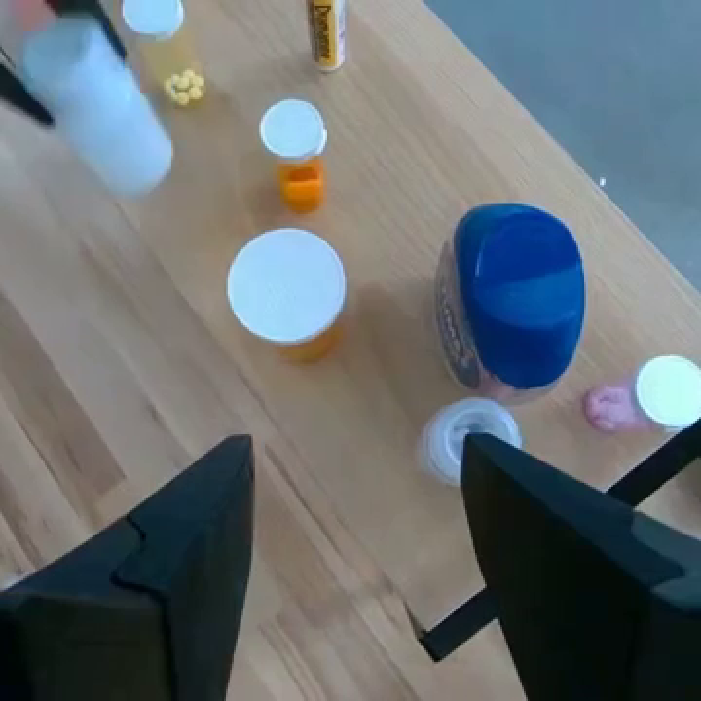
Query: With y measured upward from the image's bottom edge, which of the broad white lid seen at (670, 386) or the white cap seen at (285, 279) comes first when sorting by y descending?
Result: the white cap
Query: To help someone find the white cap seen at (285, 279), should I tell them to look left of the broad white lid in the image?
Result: yes
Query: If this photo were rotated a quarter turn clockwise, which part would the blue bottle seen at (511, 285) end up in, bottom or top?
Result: bottom
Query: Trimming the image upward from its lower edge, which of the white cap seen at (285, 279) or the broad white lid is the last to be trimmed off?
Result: the white cap
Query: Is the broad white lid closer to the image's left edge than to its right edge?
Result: no
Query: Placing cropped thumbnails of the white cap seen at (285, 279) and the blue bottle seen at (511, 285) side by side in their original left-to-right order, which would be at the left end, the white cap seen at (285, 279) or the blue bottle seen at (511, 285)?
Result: the white cap
